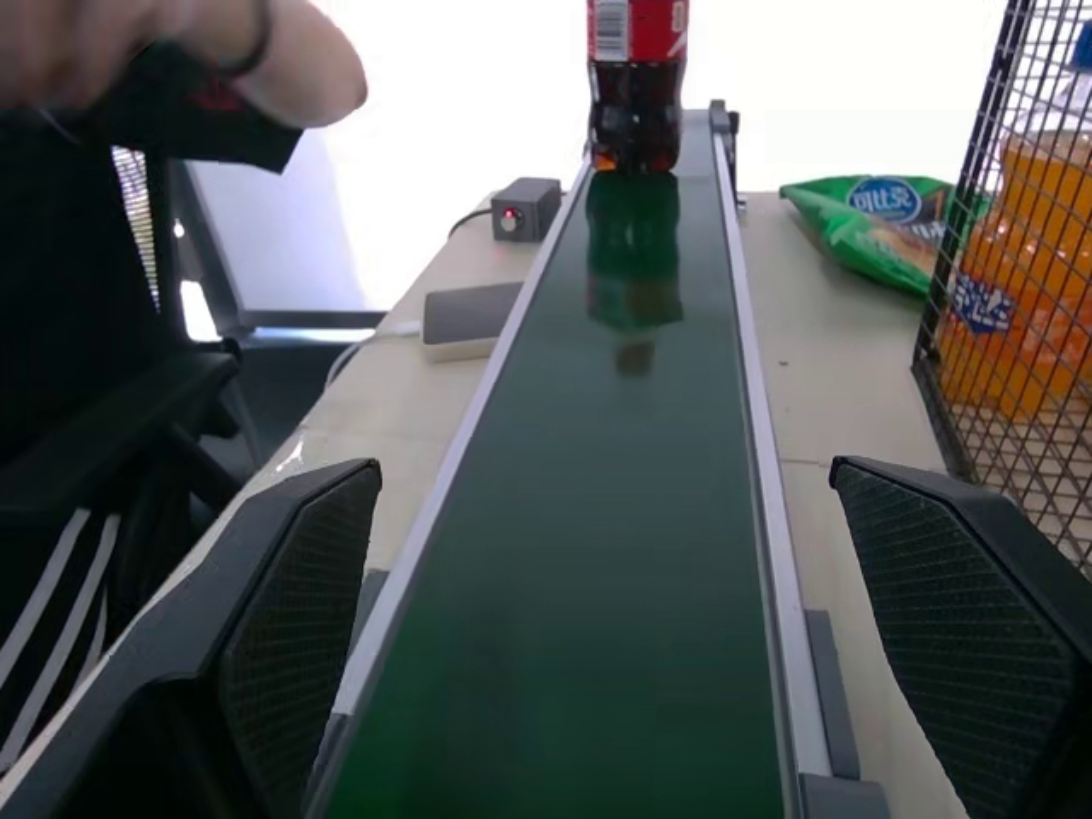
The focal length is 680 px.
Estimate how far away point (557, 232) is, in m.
0.349
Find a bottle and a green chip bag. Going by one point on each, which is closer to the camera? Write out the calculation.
Bottle: pixel (635, 34), depth ≈ 37.7 cm
Green chip bag: pixel (877, 222), depth ≈ 43.6 cm
Comparison: 37.7 < 43.6
Closer: bottle
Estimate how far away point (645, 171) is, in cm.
42.4
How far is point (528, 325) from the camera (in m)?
0.263
